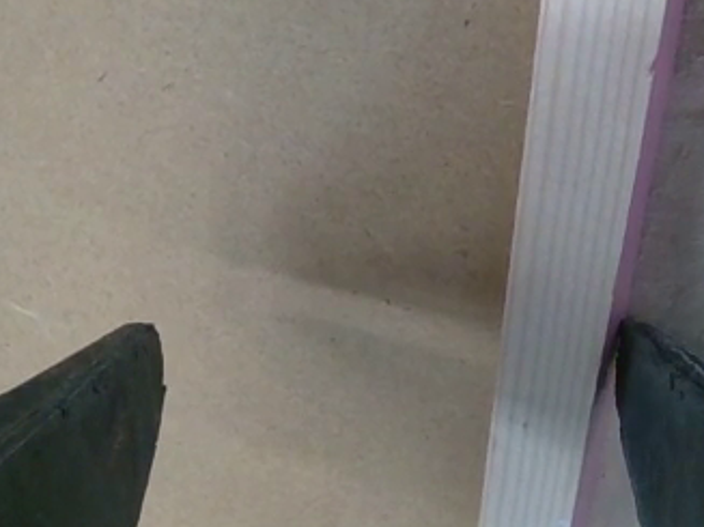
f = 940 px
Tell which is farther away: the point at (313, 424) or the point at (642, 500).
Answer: It would be the point at (313, 424).
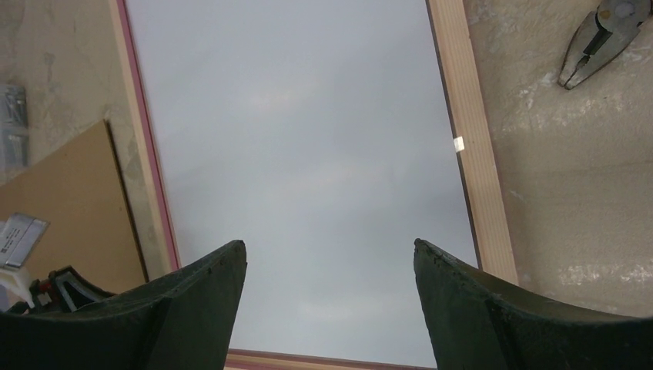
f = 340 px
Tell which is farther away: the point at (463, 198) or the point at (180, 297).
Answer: It would be the point at (463, 198).
